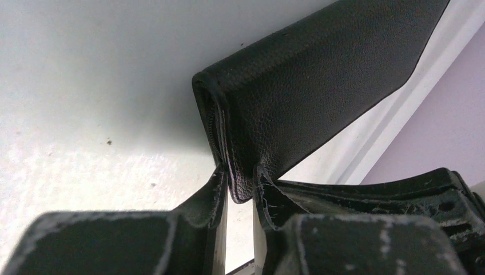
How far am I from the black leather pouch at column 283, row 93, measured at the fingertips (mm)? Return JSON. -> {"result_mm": 52}
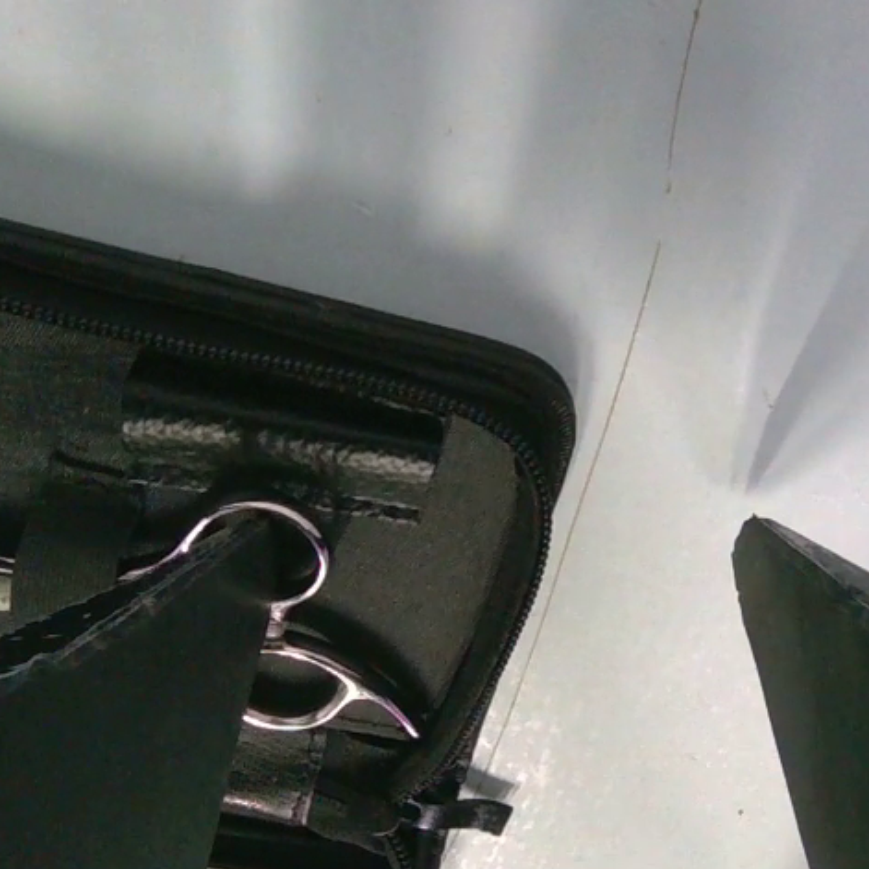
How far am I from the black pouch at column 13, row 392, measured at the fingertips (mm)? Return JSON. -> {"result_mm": 91}
